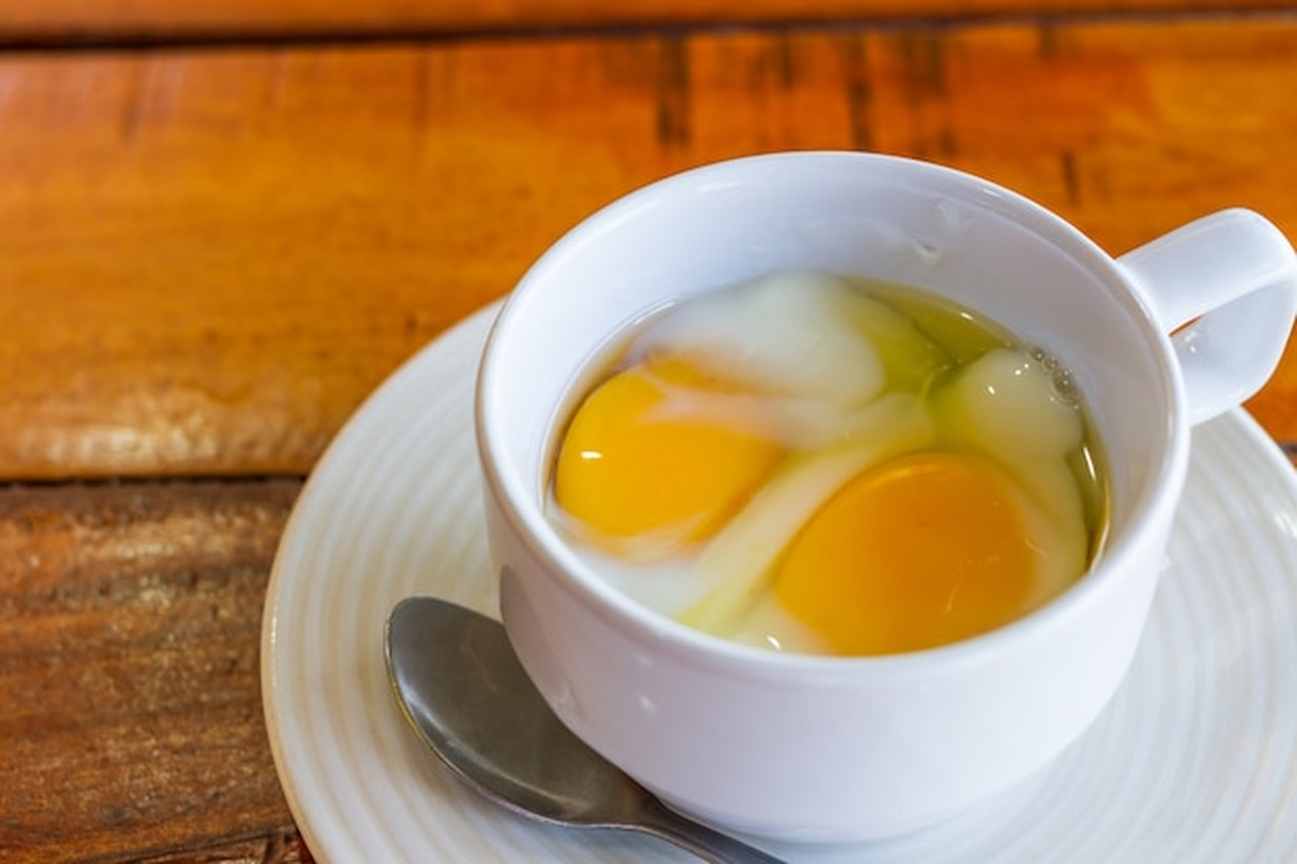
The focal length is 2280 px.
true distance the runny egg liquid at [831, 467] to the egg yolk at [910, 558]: 1 inch
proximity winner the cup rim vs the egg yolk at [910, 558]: The cup rim
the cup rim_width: 3 inches
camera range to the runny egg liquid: 12 inches
